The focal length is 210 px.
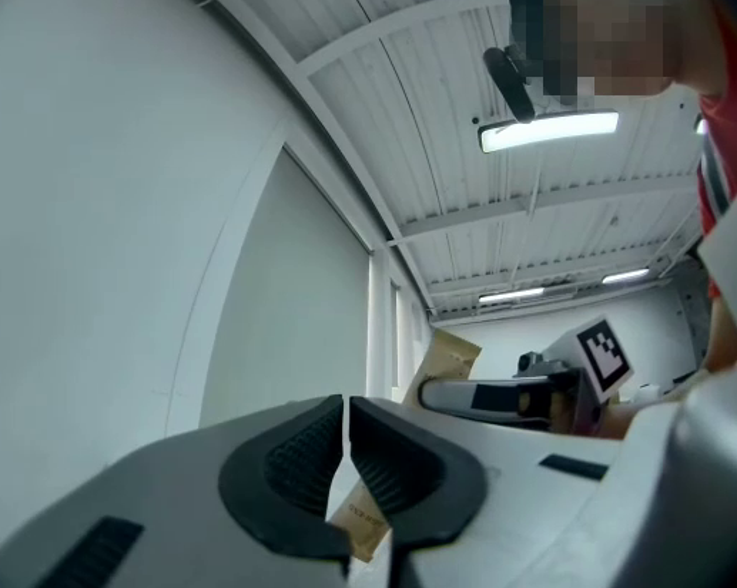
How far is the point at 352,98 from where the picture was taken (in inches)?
49.78

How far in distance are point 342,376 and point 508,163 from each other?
7.981ft

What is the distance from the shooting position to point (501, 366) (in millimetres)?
4264

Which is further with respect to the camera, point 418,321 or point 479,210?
point 418,321

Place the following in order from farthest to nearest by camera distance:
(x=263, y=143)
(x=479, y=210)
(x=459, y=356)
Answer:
1. (x=479, y=210)
2. (x=263, y=143)
3. (x=459, y=356)

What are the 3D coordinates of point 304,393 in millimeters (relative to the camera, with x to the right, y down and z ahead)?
(-355, 572, 1123)

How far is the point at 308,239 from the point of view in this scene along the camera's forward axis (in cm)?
141.1

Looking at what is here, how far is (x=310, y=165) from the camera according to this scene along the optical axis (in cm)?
145.5

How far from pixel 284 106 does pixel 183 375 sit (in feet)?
5.10

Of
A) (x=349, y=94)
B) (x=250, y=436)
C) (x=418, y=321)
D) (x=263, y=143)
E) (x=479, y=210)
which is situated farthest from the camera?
(x=418, y=321)

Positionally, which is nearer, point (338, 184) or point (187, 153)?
point (187, 153)

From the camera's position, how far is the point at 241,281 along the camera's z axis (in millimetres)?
861

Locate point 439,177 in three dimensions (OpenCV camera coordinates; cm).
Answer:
(72.1, -114.4, 194.1)

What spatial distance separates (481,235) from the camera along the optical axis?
2.73m

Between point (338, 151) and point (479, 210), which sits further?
point (479, 210)

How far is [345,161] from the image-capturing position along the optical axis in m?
1.78

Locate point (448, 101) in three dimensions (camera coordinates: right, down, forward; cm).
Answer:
(64.3, -144.6, 127.2)

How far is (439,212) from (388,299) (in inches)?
46.66

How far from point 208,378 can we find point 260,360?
0.26m

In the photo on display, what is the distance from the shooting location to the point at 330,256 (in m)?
1.65

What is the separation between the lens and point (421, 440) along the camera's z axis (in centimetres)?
6.8

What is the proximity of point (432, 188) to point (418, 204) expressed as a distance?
0.830 feet

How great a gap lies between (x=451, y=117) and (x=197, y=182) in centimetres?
182.5
